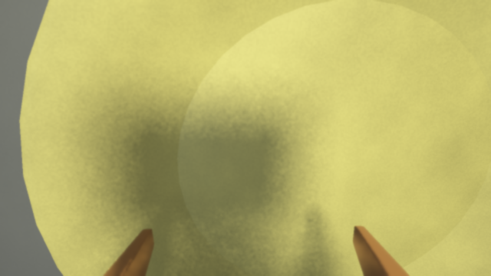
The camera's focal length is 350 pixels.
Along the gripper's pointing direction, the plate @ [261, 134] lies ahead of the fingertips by 5 centimeters.
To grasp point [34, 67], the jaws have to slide left.
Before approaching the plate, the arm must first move 0 centimeters right and 1 centimeter up.
